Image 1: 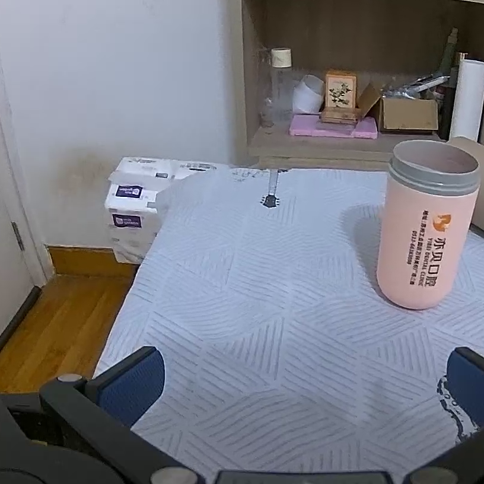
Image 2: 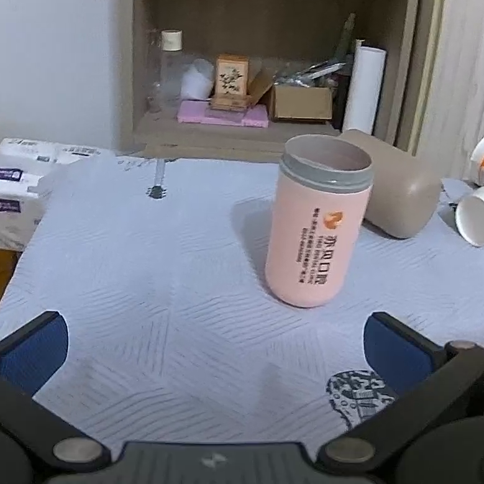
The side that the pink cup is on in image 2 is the right.
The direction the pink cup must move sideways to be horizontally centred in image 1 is left.
